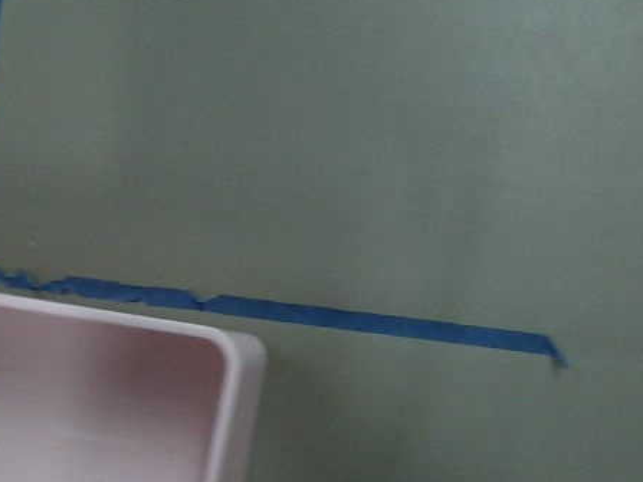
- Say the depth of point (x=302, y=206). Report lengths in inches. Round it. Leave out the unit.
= 13
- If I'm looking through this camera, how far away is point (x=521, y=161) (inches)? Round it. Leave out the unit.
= 13
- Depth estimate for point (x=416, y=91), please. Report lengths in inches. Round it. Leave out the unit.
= 13
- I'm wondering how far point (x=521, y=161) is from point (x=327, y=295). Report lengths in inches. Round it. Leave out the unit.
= 5
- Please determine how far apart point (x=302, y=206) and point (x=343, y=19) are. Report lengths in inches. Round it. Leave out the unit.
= 4
